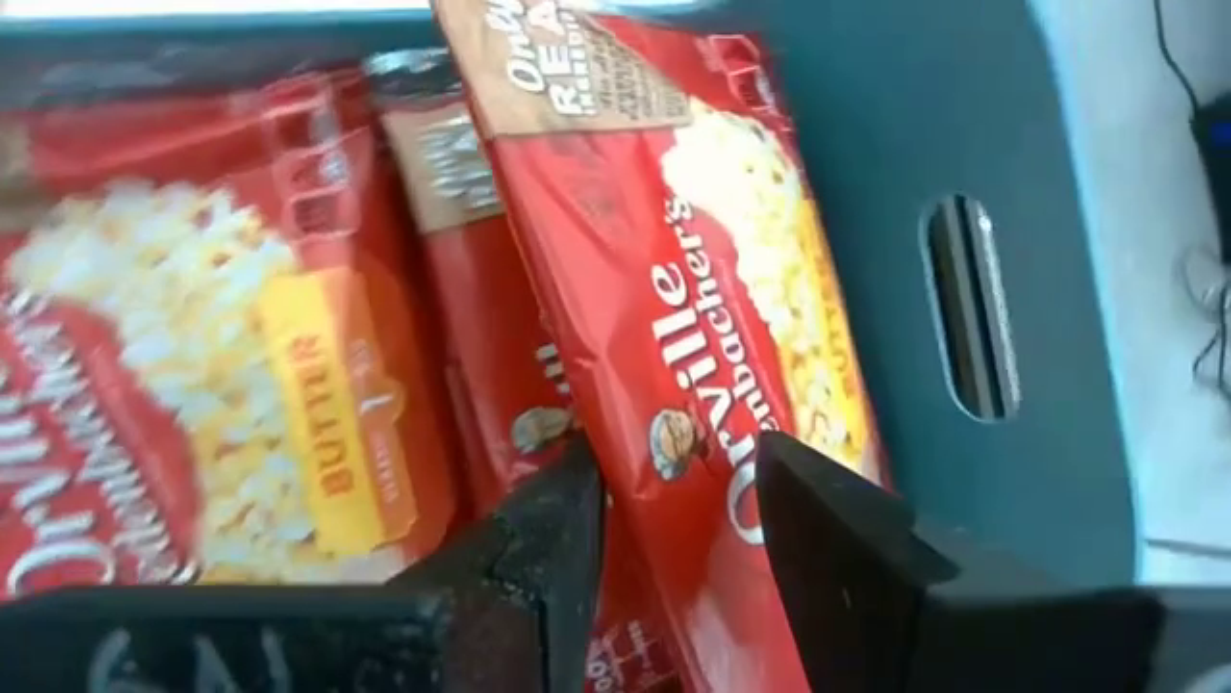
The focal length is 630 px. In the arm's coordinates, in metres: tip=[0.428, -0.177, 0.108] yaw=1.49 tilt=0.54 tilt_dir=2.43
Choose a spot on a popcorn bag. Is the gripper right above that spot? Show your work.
Popcorn bag: pixel (224, 449)
Where the gripper would land: (676, 456)
Gap right in the picture ~ -0.079 m
Gap up in the picture ~ 0.000 m
Picture right, in the arm's axes = (cos(yaw), sin(yaw)) = (cos(1.49), sin(1.49)) = (0.081, 0.997)
Picture up, in the arm's axes = (-sin(yaw), cos(yaw)) = (-0.997, 0.081)
Move = gap right * picture right + gap up * picture up = -0.079 * (0.081, 0.997) + 0.000 * (-0.997, 0.081) = (-0.006, -0.079) m
New position = tip + move = (0.428, -0.177) + (-0.006, -0.079) = (0.422, -0.256) m
Distance to move = sqrt((-0.006)**2 + (-0.079)**2) = 0.079 m
Lined up (within 0.02 m)? 0.079 >= 0.02, so no
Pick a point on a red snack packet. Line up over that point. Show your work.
Red snack packet: pixel (514, 387)
Where the gripper would land: (676, 456)
Gap right in the picture ~ -0.021 m
Gap up in the picture ~ 0.012 m
Picture right, in the arm's axes = (cos(yaw), sin(yaw)) = (cos(1.49), sin(1.49)) = (0.081, 0.997)
Picture up, in the arm's axes = (-sin(yaw), cos(yaw)) = (-0.997, 0.081)
Move = gap right * picture right + gap up * picture up = -0.021 * (0.081, 0.997) + 0.012 * (-0.997, 0.081) = (-0.014, -0.020) m
New position = tip + move = (0.428, -0.177) + (-0.014, -0.020) = (0.414, -0.197) m
Distance to move = sqrt((-0.014)**2 + (-0.020)**2) = 0.024 m
Lined up before moving (within 0.02 m)? 0.024 >= 0.02, so no
